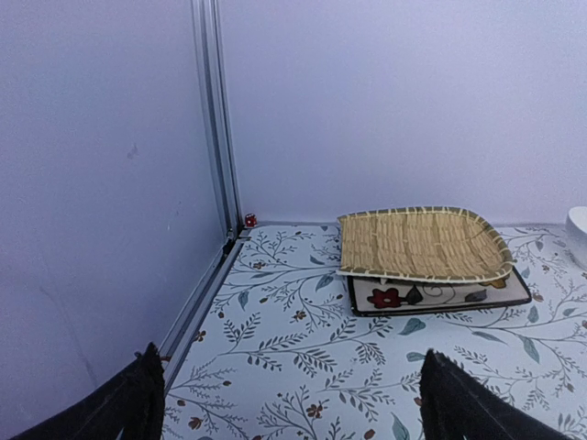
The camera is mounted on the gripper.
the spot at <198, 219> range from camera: 44.0 cm
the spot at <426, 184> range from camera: 46.9 cm
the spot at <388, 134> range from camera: 44.6 cm
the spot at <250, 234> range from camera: 47.8 cm
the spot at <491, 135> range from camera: 41.3 cm
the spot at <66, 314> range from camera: 20.0 cm
